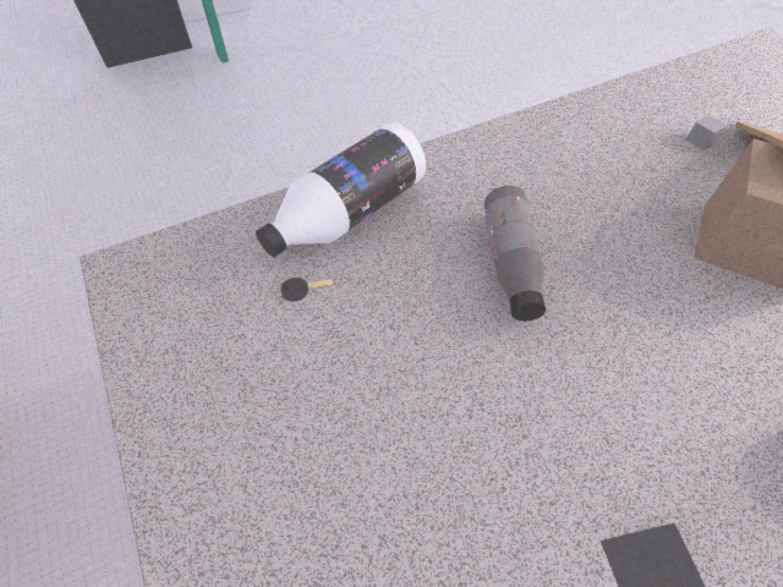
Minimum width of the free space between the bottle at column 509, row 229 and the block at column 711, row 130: 0.261 meters
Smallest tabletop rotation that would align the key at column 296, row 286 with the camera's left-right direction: 21°
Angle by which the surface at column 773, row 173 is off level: 0°
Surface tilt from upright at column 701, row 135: 1°
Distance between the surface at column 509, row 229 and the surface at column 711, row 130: 0.320 meters
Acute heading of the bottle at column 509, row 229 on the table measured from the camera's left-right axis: 89°
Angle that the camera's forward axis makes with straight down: 35°
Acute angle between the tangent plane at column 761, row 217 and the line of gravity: 0°
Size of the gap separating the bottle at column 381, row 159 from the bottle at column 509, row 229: 0.071 meters
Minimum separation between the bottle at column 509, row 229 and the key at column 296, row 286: 0.156 meters
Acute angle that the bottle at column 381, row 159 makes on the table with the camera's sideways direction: 45°
